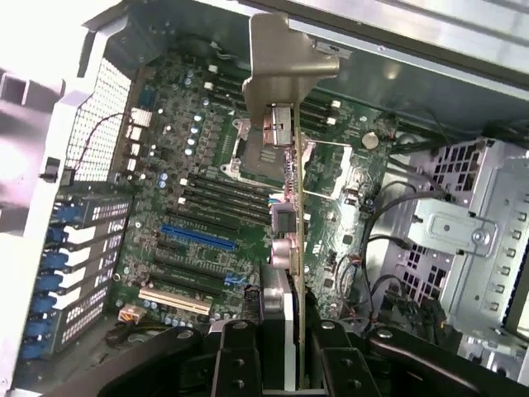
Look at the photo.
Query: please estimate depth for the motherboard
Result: About 388 millimetres from the camera.
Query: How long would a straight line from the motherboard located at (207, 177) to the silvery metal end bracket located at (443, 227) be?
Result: About 260 millimetres.
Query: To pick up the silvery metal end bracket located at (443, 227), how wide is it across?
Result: Somewhere near 48 millimetres.
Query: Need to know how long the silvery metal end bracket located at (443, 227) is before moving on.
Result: Approximately 85 millimetres.
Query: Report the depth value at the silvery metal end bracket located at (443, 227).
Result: 320 millimetres, roughly.
